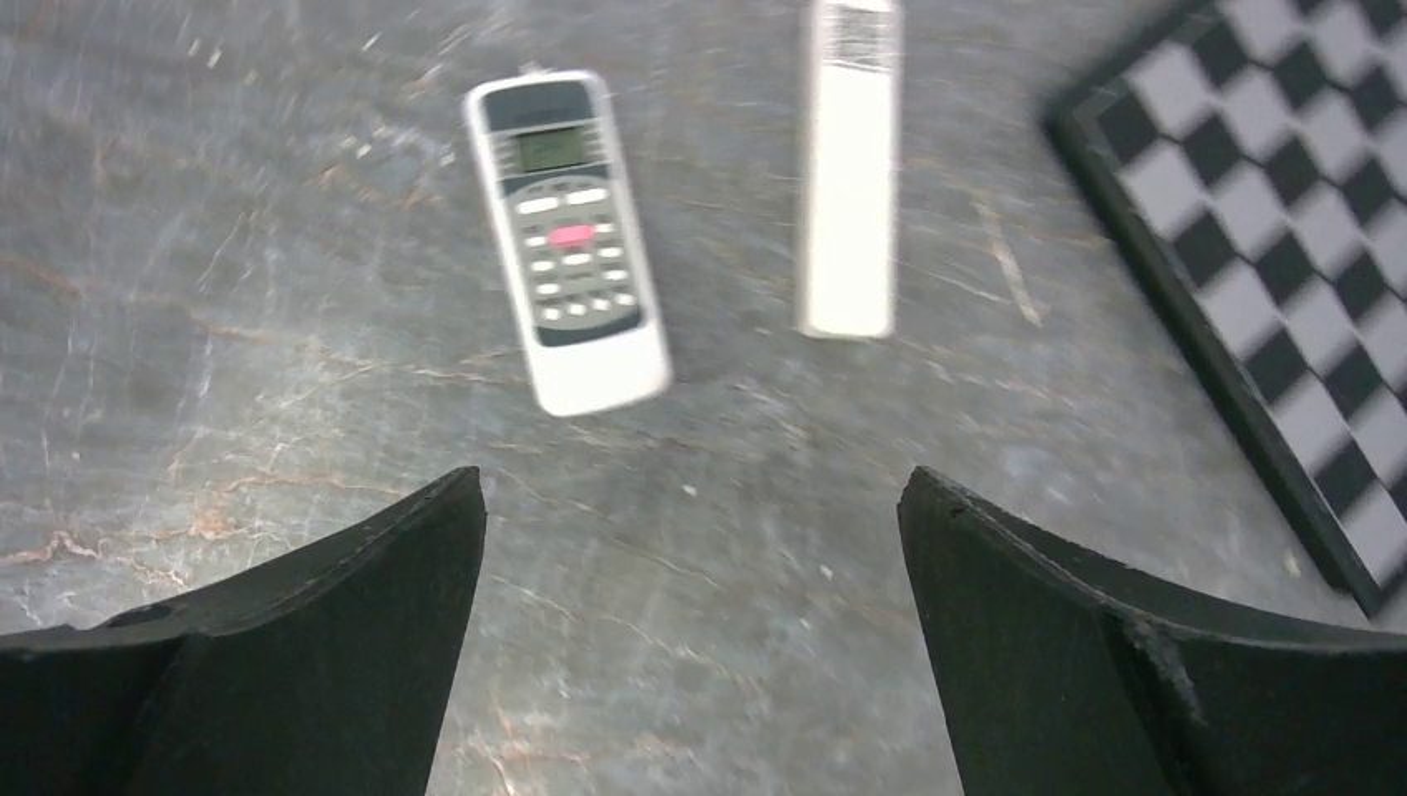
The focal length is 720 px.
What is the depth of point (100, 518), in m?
0.254
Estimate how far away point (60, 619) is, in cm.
25.0
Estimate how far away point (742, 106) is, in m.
0.315
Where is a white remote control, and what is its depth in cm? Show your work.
Location: (540, 116)
Edges: (529, 76), (612, 407)
Apparent span = √((612 − 529)² + (407 − 76)²) = 341 px
True span ≈ 13.3 cm
Distance = focal length × true span ÷ apparent span = 720 × 13.3 ÷ 341 = 28.1 cm
